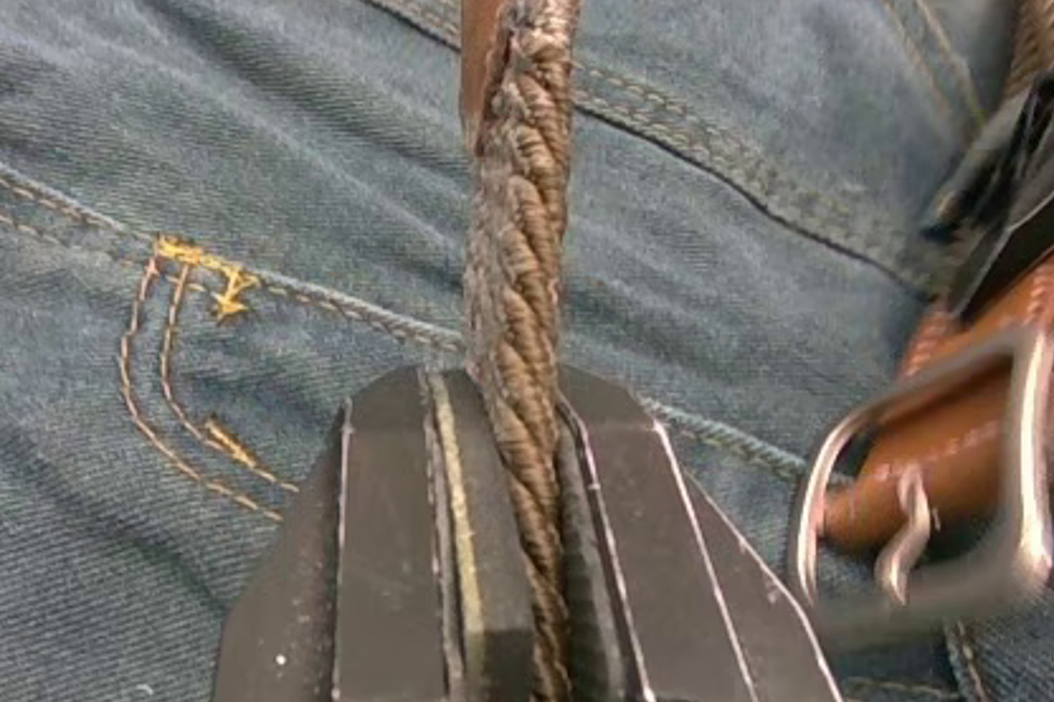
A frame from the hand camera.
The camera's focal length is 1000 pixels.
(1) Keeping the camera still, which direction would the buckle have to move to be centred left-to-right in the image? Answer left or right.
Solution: left
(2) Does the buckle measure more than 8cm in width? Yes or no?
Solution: no
